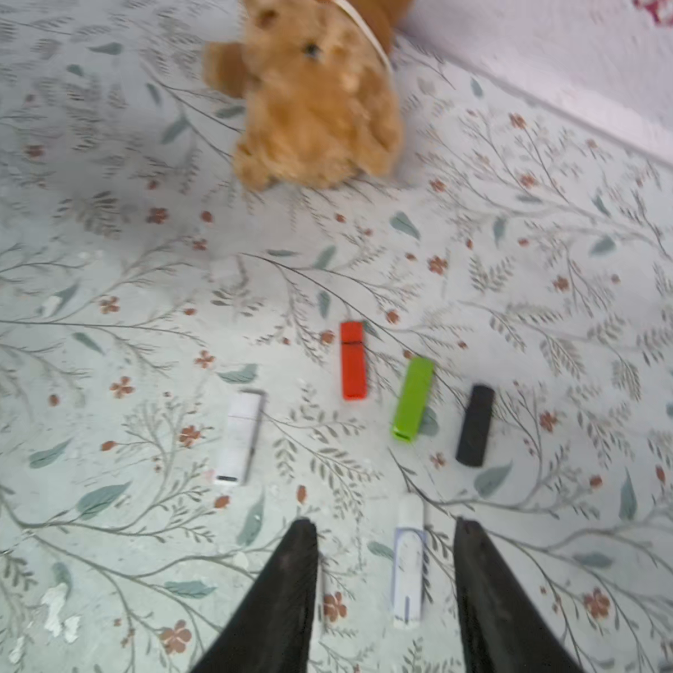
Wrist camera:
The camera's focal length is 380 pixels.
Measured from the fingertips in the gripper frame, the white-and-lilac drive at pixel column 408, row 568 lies 1.3 cm to the right, 13.4 cm down and 8.0 cm forward.
